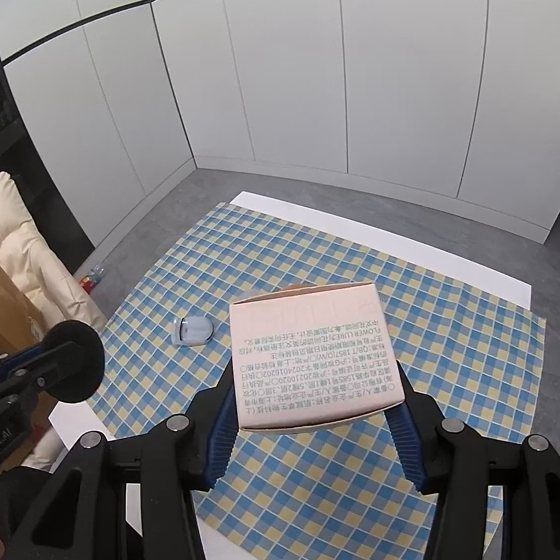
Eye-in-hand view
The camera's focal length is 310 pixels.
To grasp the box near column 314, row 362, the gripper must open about 5.0cm.
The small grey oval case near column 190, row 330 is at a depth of 37.0cm.
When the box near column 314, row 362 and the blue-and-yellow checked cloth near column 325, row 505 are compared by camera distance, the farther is the blue-and-yellow checked cloth.
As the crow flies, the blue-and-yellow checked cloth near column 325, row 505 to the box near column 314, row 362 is 25.1cm.
